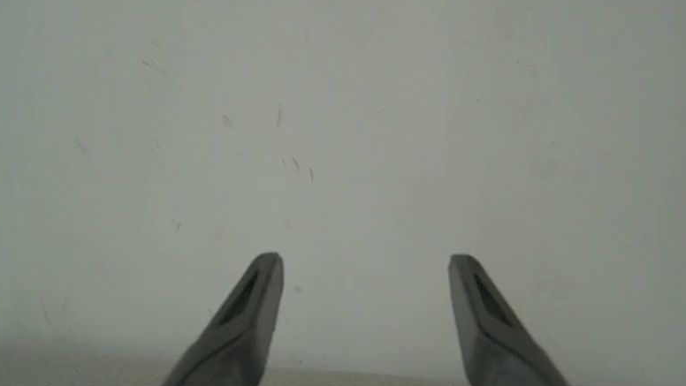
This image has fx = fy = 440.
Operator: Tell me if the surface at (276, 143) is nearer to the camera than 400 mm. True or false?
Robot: false
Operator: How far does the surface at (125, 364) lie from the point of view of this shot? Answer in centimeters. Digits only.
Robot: 47.2
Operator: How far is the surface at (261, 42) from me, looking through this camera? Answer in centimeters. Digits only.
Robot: 49.0
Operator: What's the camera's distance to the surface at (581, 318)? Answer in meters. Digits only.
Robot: 0.507
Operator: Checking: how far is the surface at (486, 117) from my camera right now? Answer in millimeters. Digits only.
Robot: 474
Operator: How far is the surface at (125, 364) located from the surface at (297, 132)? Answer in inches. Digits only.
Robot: 12.4
